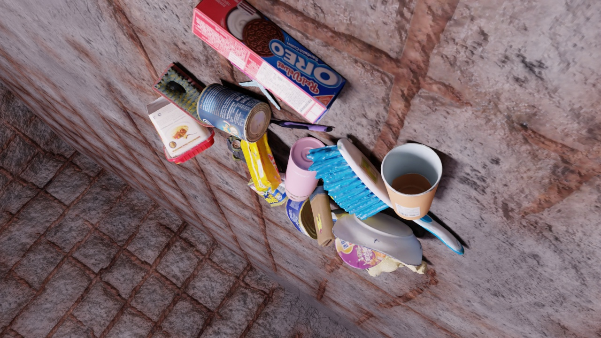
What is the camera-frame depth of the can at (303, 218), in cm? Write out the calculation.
Edges: (307, 199), (316, 239)
Actual size parallel to the image plane ≈ 9.7 cm
Size in the image = sqrt((316 - 307)^2 + (239 - 199)^2) = 41 px
Focal length ≈ 430 px
Distance from the camera = focal length * actual size / size in the image = 430 * 9.7 / 41 = 101.7 cm
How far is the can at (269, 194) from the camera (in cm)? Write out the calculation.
Edges: (247, 185), (285, 188)
Actual size parallel to the image plane ≈ 8.8 cm
Size in the image = sqrt((285 - 247)^2 + (188 - 185)^2) = 38 px
Distance from the camera = focal length * actual size / size in the image = 430 * 8.8 / 38 = 99.6 cm
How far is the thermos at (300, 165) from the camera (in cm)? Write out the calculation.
Edges: (309, 136), (297, 201)
Actual size parallel to the image plane ≈ 12.6 cm
Size in the image = sqrt((309 - 297)^2 + (201 - 136)^2) = 66 px
Distance from the camera = focal length * actual size / size in the image = 430 * 12.6 / 66 = 82.1 cm
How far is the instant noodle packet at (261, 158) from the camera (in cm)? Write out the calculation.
Edges: (257, 140), (273, 190)
Actual size parallel to the image plane ≈ 10.3 cm
Size in the image = sqrt((273 - 257)^2 + (190 - 140)^2) = 52 px
Distance from the camera = focal length * actual size / size in the image = 430 * 10.3 / 52 = 85.2 cm
